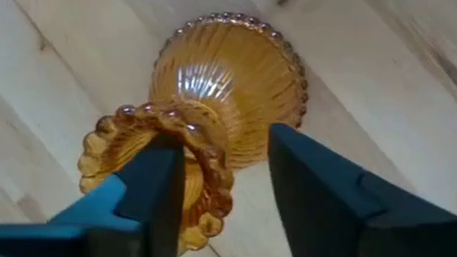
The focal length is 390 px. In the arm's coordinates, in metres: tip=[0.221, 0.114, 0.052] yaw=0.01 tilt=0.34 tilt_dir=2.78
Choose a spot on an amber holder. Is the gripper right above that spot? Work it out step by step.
Amber holder: pixel (230, 85)
Going straight down, the gripper lands at: (234, 143)
Gap right in the picture: about -0.007 m
Gap up in the picture: about 0.011 m
Picture right, in the arm's axes = (cos(yaw), sin(yaw)) = (cos(0.01), sin(0.01)) = (1.000, 0.010)
Picture up, in the arm's axes = (-sin(yaw), cos(yaw)) = (-0.010, 1.000)
Move = gap right * picture right + gap up * picture up = -0.007 * (1.000, 0.010) + 0.011 * (-0.010, 1.000) = (-0.007, 0.011) m
Goal = tip + move = (0.221, 0.114) + (-0.007, 0.011) = (0.214, 0.125) m
Distance to move = sqrt((-0.007)^2 + 0.011^2) = 0.013 m
Lined up (within 0.02 m)? 0.013 < 0.02, so yes
